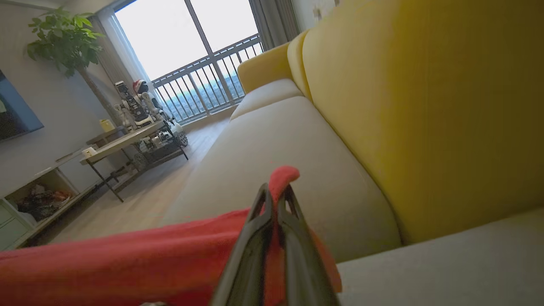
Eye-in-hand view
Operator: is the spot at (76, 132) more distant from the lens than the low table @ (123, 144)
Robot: yes
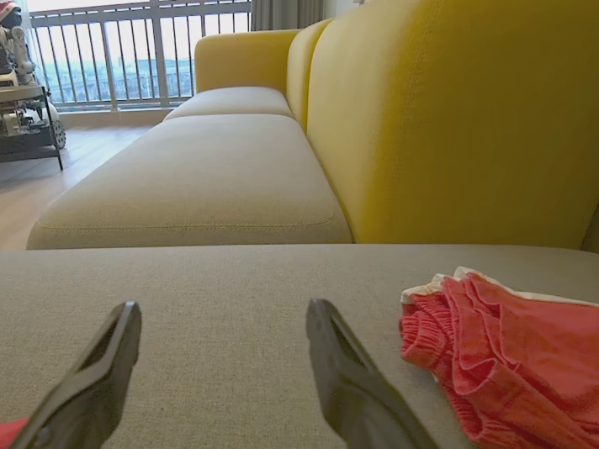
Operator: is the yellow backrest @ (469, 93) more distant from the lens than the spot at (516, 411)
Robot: yes
